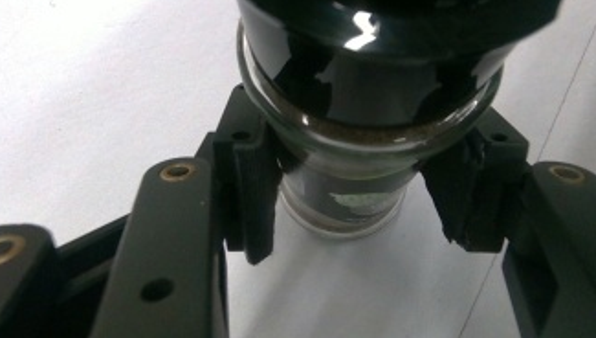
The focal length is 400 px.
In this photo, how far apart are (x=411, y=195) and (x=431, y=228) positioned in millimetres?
12

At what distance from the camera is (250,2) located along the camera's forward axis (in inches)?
1.30

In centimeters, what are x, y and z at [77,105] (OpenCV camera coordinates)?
(-8.0, -2.3, 15.0)

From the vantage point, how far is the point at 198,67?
0.153 m

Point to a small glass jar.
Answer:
(353, 169)

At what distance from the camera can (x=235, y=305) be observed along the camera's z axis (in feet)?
0.406

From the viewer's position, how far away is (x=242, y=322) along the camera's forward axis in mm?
122

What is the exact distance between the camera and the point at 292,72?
0.140 ft

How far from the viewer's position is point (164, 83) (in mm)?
151

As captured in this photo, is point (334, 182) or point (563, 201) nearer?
point (563, 201)

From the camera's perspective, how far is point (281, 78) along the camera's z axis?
4.6 cm

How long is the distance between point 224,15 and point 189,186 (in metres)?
0.128

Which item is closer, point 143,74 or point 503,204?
point 503,204

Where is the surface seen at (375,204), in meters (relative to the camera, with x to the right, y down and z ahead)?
(0.016, 0.008, 0.084)

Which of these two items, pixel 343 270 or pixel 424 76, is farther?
pixel 343 270

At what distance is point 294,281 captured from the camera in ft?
0.410

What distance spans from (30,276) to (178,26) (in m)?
0.140

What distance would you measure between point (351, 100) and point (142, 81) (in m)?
0.130
